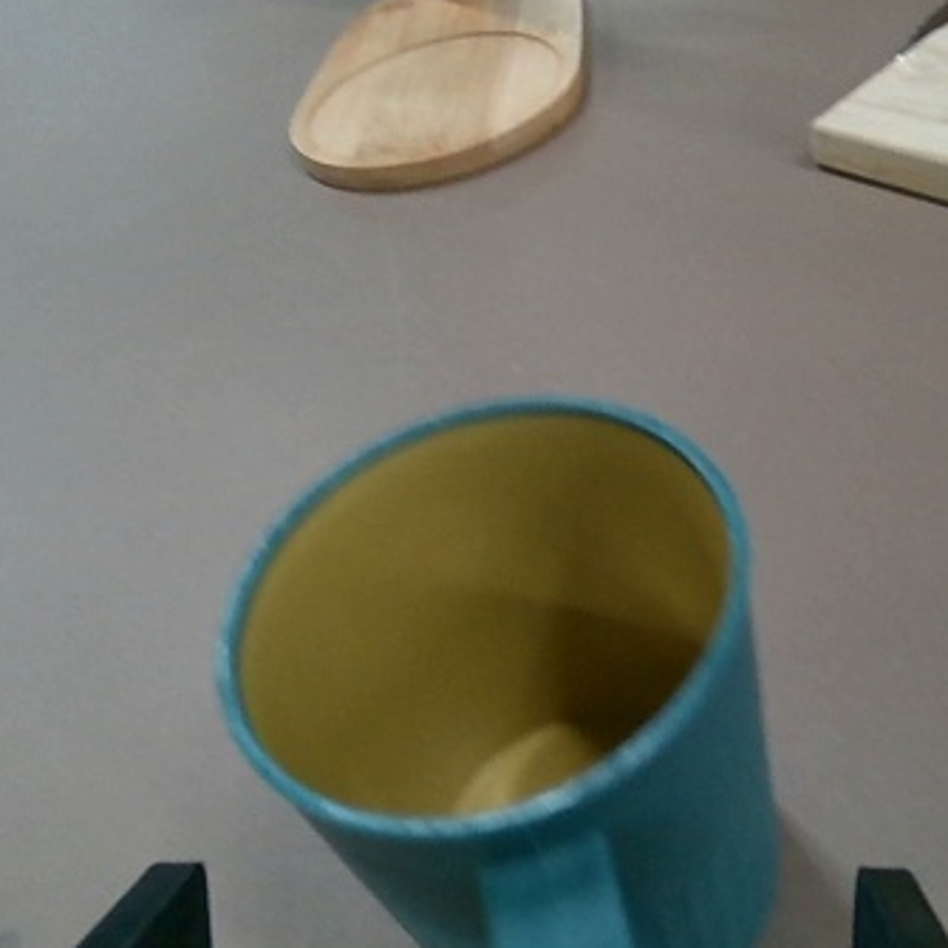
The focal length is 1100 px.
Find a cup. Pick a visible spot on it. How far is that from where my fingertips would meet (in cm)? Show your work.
Where the fingertips would meet: pixel (531, 930), depth: about 16.4 cm
Cup: pixel (488, 646), depth: about 22.3 cm
Forward = object depth - fingertip depth = 22.3 - 16.4 = 5.9 cm
Right of the fingertips: about -1.2 cm
Down from the fingertips: about -3.6 cm
Total distance = sqrt(forward^2 + right^2 + down^2) = sqrt(5.9^2 + (-1.2)^2 + (-3.6)^2) = 7.0 cm
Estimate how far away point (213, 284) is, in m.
0.440
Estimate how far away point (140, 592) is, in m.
0.323
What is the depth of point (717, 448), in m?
0.316
